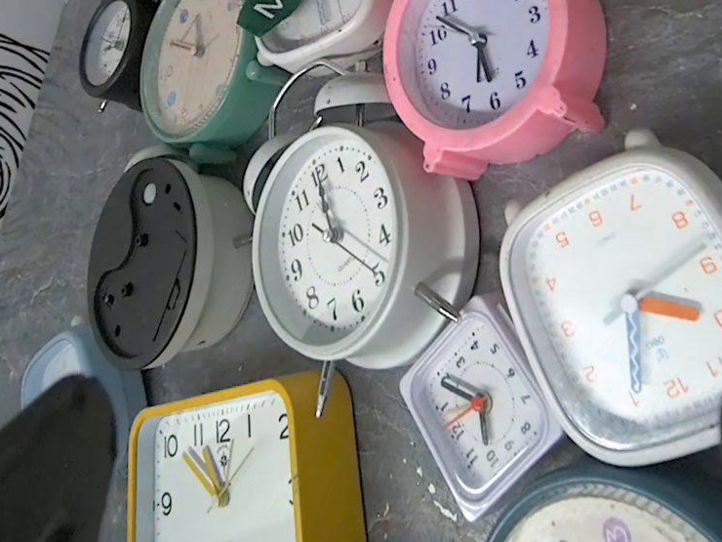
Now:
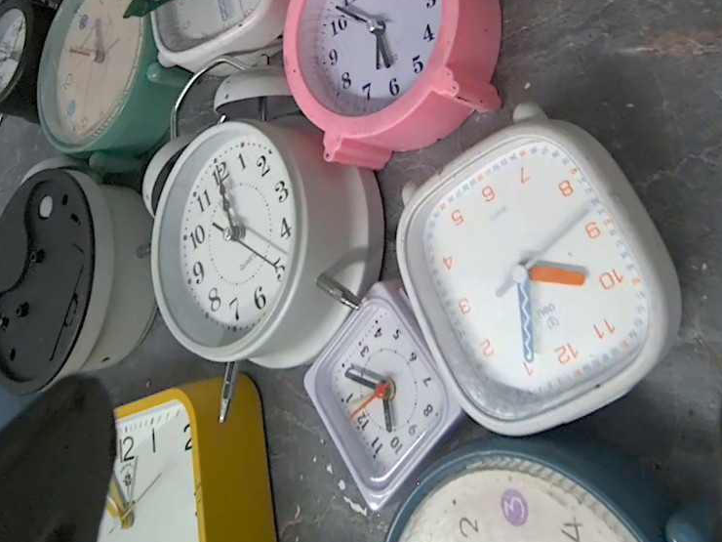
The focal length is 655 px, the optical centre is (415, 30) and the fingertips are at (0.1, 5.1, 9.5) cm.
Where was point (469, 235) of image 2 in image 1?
[574, 259]
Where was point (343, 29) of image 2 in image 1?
[443, 40]
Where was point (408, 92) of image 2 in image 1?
[511, 109]
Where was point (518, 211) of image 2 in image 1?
[627, 239]
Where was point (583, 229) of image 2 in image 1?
[698, 264]
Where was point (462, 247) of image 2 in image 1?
[567, 270]
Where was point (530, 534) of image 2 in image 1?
out of view
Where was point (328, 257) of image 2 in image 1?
[426, 266]
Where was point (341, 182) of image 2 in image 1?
[440, 192]
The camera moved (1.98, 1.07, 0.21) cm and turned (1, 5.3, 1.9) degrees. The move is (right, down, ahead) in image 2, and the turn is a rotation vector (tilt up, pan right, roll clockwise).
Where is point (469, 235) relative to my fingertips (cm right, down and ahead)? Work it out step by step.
Match in image 1: (574, 259)
Lens distortion: small
Without the rotation = (574, 259) rotated by (-1, -5.3, -1.9) degrees = (519, 263)
Parallax in x = 519 - 469 = 50 px
Pixels from centre = 519 - 415 = 104 px
Depth = (focal length * move right - pixels from centre * move ahead) / parallax = (655 * 1.98 - 104 * 0.21) / 50 = (1296.9 - 21.84) / 50 = 1275.06 / 50 = 25.5 cm
Right of the camera ~ 2.1 cm
Down from the camera ~ 7.5 cm
Offset = (right, down, depth) - fingertips = (2.1, 7.5, 25.5) - (0.1, 5.1, 9.5) = (2.0, 2.4, 16.0) cm
Is that point where the fingertips would close? no
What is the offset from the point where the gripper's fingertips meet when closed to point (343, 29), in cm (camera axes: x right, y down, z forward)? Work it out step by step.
Match in image 1: (443, 40)
Lens distortion: small
Without the rotation = (443, 40) rotated by (-1, -5.3, -1.9) degrees = (383, 52)
Parallax in x = 383 - 343 = 40 px
Pixels from centre = 383 - 415 = -32 px
Depth = (focal length * move right - pixels from centre * move ahead) / parallax = (655 * 1.98 - (-32) * 0.21) / 40 = (1296.9 - (-6.72)) / 40 = 1303.62 / 40 = 32.6 cm
Right of the camera = (x - centre x) * depth / focal length = (343 - 415) * 32.6 / 655 = -3.6 cm
Down from the camera = (y - centre y) * depth / focal length = (29 - 30) * 32.6 / 655 = 0.0 cm
Offset = (right, down, depth) - fingertips = (-3.6, 0.0, 32.6) - (0.1, 5.1, 9.5) = (-3.7, -5.1, 23.1) cm
Is that point where the fingertips would close? no
